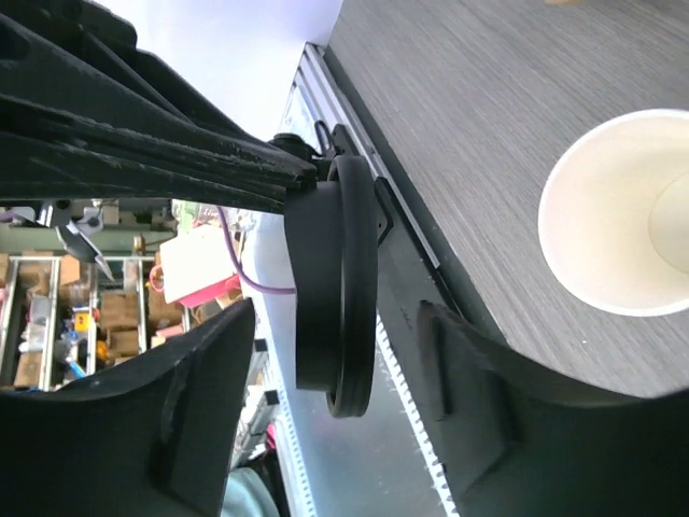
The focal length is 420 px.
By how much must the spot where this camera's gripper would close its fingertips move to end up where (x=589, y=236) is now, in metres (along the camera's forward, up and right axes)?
(0.073, 0.029, 0.132)

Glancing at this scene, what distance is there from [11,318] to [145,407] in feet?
14.212

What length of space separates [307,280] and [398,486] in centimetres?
45.1

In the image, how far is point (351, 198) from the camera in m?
0.117

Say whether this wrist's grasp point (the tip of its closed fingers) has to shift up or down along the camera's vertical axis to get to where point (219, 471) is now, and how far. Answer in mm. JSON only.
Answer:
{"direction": "down", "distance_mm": 38}

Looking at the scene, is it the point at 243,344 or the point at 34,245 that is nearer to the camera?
the point at 243,344

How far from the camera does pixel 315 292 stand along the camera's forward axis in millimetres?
113

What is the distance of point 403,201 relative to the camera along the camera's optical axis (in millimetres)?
492

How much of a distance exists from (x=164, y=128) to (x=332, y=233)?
0.052 meters

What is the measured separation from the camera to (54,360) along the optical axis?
3.391 metres

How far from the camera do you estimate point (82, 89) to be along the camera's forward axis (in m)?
0.099

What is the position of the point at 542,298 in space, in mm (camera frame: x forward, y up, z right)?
(322, -31, 150)

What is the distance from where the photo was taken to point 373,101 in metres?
0.532

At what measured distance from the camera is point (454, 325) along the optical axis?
0.375 feet

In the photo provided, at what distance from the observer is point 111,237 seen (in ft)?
13.265

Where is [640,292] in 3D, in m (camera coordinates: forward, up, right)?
(0.198, -0.016, 0.140)

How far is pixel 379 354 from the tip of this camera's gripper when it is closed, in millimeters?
383

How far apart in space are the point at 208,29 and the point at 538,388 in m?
0.736

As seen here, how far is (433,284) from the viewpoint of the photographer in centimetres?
43.1

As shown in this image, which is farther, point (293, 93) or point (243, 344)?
point (293, 93)

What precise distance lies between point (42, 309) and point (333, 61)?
3901mm

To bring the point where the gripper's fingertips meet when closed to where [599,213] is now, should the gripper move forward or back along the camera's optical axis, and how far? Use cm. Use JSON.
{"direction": "forward", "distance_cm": 7.6}

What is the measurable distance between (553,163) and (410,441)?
1.053 ft

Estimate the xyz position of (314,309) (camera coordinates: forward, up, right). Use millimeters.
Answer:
(113, -14, -8)

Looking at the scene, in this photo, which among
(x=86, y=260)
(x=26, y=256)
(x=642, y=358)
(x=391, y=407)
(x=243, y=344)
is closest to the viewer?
(x=243, y=344)

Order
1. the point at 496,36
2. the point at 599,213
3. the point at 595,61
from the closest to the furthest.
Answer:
the point at 599,213 → the point at 595,61 → the point at 496,36

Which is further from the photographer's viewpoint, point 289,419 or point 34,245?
point 34,245
